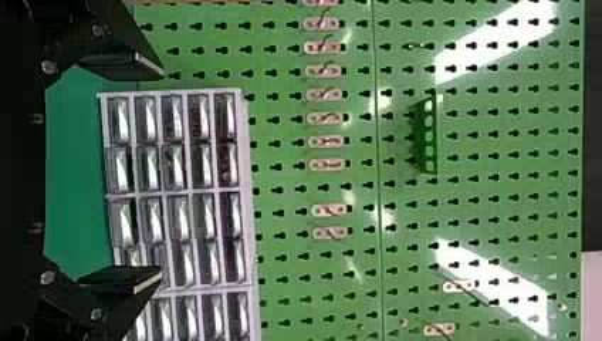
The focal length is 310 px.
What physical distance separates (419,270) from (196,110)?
2.078 ft

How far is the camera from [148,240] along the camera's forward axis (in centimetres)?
52.6

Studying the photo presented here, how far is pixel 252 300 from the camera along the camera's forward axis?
1.847 feet

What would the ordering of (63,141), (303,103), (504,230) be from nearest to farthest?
(63,141)
(303,103)
(504,230)

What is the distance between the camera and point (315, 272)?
0.738 m

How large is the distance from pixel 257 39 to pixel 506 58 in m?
0.602

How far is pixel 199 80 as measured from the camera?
2.273ft

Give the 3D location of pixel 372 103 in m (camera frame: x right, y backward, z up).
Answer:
(0.166, -0.724, 0.166)

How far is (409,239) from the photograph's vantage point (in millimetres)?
751

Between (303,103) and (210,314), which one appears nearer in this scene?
(210,314)

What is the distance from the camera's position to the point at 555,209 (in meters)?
0.776

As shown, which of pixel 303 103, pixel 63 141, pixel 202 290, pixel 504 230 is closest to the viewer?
pixel 63 141

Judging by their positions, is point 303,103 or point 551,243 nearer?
point 303,103

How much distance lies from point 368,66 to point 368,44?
4.9cm

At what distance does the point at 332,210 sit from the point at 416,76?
0.378m

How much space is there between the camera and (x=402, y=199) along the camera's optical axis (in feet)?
2.438

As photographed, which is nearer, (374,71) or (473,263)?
(374,71)

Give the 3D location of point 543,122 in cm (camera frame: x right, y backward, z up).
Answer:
(60.2, -75.9, 12.6)

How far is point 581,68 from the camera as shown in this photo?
2.481 ft

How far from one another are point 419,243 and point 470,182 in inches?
7.76

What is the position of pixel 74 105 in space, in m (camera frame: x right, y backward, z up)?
(-0.345, -0.459, 0.102)

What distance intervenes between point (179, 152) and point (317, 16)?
1.461ft

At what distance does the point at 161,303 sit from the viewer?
1.777ft
